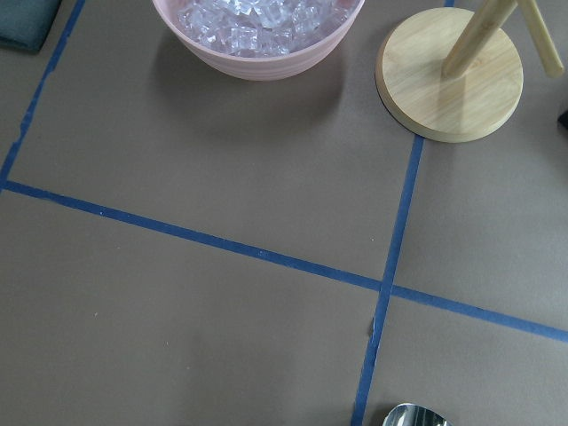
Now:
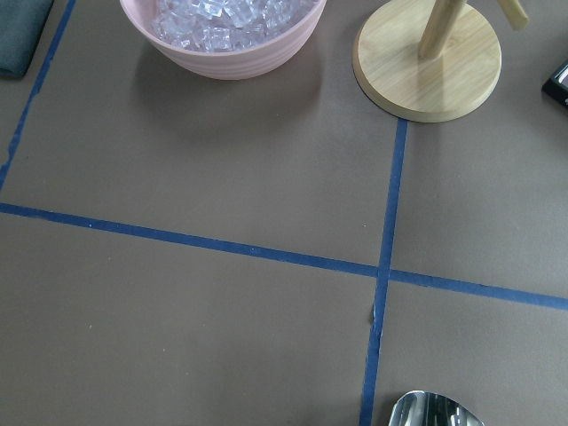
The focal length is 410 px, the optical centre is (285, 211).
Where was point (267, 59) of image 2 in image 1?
[294, 66]
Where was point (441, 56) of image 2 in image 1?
[464, 76]
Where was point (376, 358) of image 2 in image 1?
[371, 369]
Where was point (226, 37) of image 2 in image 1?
[254, 38]
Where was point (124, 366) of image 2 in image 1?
[127, 356]
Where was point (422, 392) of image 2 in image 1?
[413, 405]
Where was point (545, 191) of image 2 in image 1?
[549, 222]
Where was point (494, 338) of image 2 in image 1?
[485, 360]
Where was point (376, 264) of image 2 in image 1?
[380, 278]
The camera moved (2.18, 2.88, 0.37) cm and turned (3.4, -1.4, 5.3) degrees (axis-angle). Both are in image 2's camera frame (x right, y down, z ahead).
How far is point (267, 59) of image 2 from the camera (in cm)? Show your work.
Match in image 1: (294, 66)
Lens distortion: small
Without the rotation = (294, 66) rotated by (-3.4, 1.4, -5.3) degrees = (292, 92)
Shift in y = 92 - 59 = 33 px
Pixels from centre = 92 - 211 = -119 px
Depth = (focal length · move down - pixels from centre · move ahead) / shift = (410 · 2.88 - (-119) · 0.37) / 33 = (1180.8 - (-44.03)) / 33 = 1224.83 / 33 = 37.1 cm
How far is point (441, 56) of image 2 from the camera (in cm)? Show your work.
Match in image 1: (464, 76)
Lens distortion: small
Without the rotation = (464, 76) rotated by (-3.4, 1.4, -5.3) degrees = (460, 85)
Shift in y = 85 - 56 = 29 px
Pixels from centre = 85 - 211 = -126 px
Depth = (focal length · move down - pixels from centre · move ahead) / shift = (410 · 2.88 - (-126) · 0.37) / 29 = (1180.8 - (-46.62)) / 29 = 1227.42 / 29 = 42.3 cm
